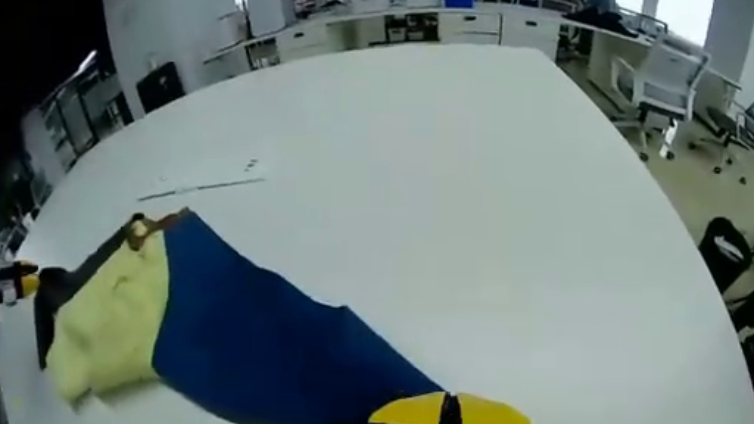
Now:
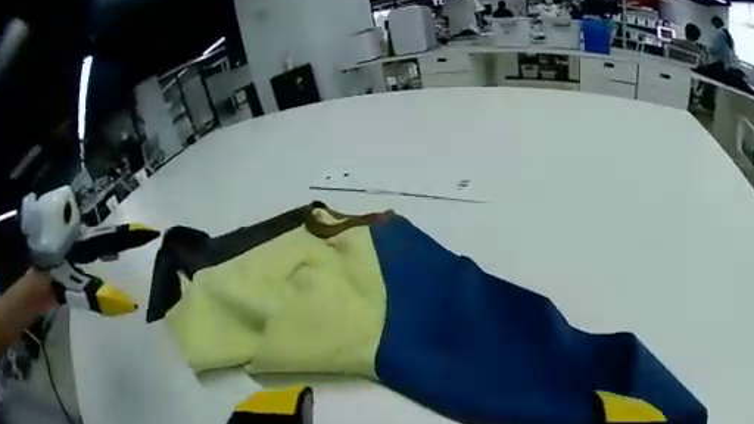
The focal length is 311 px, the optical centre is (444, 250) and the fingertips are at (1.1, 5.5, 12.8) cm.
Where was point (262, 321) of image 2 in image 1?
[88, 342]
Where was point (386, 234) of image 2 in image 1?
[176, 235]
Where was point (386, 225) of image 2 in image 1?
[178, 226]
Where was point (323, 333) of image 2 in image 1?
[123, 343]
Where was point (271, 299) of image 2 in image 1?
[96, 320]
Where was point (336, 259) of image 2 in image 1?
[142, 269]
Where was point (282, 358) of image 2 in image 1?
[103, 373]
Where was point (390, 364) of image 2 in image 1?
[166, 366]
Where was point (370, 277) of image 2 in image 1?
[161, 281]
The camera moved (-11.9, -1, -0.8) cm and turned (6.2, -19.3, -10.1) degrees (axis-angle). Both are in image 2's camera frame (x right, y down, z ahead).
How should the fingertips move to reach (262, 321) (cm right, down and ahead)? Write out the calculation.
Match in image 1: (88, 342)
Lens distortion: too large to triangulate
Depth by eye ≈ 23.6 cm
Right of the camera ≈ -16.0 cm
Down from the camera ≈ 6.3 cm
From the fingertips = (right, down, depth) − fingertips = (-16.0, 6.3, 23.6) − (1.1, 5.5, 12.8) = (-17.1, 0.8, 10.8) cm
Is that point where the fingertips would close? no
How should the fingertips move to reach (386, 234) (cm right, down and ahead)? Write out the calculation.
Match in image 1: (176, 235)
Lens distortion: too large to triangulate
Depth by eye ≈ 32.1 cm
Right of the camera = (x − centre x) × depth ÷ focal length = (386 − 444) × 32.1 ÷ 311 = -6.0 cm
Down from the camera = (y − centre y) × depth ÷ focal length = (234 − 250) × 32.1 ÷ 311 = -1.7 cm
From the fingertips = (right, down, depth) − fingertips = (-6.0, -1.7, 32.1) − (1.1, 5.5, 12.8) = (-7.1, -7.2, 19.3) cm
Is that point where the fingertips would close? no
